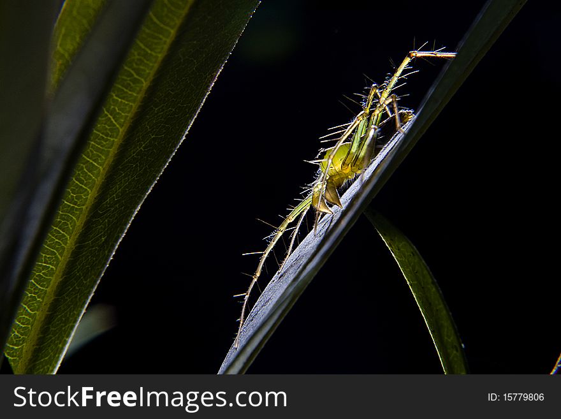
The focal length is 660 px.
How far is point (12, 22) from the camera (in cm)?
3.1
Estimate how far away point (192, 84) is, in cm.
4.7
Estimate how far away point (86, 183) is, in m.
0.046
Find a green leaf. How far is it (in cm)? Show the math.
Pixel: (424, 294)
Endpoints: (370, 205), (465, 372)
Span in the image = √((465 − 370)² + (372 − 205)²) = 192 px
Real span ≈ 1.4 cm
Distance from the camera = focal length × real span / span in the image = 660 × 1.4 / 192 = 4.8 cm
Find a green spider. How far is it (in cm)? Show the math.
Pixel: (343, 162)
Endpoints: (234, 345), (438, 50)
Span in the image = √((438 − 234)² + (345 − 50)²) = 359 px
Real span ≈ 3.4 cm
Distance from the camera = focal length × real span / span in the image = 660 × 3.4 / 359 = 6.3 cm
